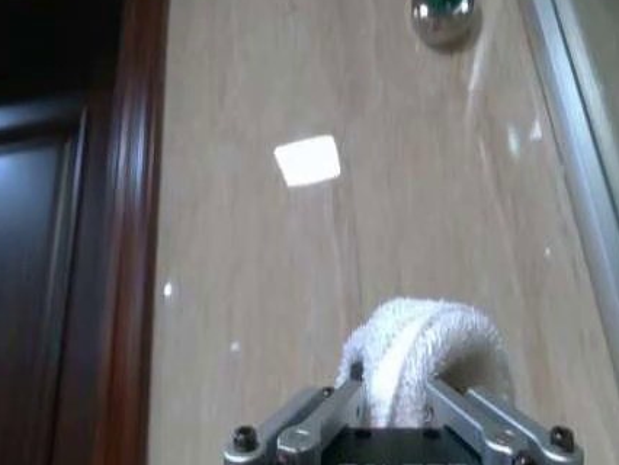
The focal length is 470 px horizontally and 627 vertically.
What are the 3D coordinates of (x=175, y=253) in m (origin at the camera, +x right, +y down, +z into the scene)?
(-0.152, 0.018, 0.562)

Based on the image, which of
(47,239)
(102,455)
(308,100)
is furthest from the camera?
(47,239)

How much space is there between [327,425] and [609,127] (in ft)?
1.44

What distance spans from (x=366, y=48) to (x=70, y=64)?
0.46m

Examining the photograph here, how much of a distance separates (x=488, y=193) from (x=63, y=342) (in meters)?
0.56

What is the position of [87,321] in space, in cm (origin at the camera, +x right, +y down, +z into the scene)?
(-28.5, 8.7, 64.8)

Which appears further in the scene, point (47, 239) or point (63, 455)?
point (47, 239)

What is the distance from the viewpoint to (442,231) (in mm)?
504

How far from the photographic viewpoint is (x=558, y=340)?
44.4 centimetres

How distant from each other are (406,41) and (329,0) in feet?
0.38

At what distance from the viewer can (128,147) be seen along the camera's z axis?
0.60 metres

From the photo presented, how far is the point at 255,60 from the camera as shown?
624 mm

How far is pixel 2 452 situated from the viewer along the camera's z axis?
2.048 feet

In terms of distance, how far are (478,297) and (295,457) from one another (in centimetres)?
39.5

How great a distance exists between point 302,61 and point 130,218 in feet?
0.83

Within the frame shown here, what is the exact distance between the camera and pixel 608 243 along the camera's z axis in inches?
16.99

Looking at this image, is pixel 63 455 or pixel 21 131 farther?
pixel 21 131

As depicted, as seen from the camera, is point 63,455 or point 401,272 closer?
point 401,272

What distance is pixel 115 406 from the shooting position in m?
0.50

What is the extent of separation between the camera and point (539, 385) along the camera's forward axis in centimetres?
43.6

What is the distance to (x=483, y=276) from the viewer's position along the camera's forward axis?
0.48 meters

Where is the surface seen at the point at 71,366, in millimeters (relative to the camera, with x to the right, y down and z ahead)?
(-299, 128, 635)

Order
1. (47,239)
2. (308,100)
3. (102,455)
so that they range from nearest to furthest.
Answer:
(102,455) < (308,100) < (47,239)
